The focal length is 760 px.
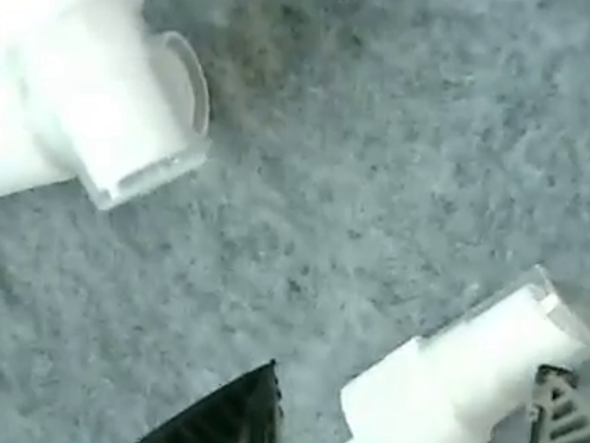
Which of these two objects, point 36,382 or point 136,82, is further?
point 36,382

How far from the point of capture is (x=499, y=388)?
0.120 metres

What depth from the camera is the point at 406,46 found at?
12.4 centimetres

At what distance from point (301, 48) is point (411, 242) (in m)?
0.038

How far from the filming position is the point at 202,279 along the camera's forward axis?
0.148 m

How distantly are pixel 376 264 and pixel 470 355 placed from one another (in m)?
0.024

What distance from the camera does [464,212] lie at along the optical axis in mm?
129

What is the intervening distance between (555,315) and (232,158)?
61mm

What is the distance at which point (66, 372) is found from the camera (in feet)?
0.539

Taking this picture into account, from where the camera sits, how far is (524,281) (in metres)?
0.129

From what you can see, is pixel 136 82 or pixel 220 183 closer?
pixel 136 82

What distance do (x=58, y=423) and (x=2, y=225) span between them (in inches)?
1.85

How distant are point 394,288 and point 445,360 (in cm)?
1.8

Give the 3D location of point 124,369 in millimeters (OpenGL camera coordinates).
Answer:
(-36, -31, -160)

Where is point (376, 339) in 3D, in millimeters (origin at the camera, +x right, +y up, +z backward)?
(15, -22, -142)

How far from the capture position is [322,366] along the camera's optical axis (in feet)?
0.481

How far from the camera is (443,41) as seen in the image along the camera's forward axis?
12.2cm

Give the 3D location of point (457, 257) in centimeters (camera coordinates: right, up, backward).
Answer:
(2.8, -0.6, -13.2)

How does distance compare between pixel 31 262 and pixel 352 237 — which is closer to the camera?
pixel 352 237

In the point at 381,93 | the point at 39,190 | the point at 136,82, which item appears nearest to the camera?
the point at 136,82

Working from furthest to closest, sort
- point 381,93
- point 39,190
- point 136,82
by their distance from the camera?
1. point 39,190
2. point 381,93
3. point 136,82

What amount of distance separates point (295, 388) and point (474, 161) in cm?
5.7

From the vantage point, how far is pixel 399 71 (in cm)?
12.5
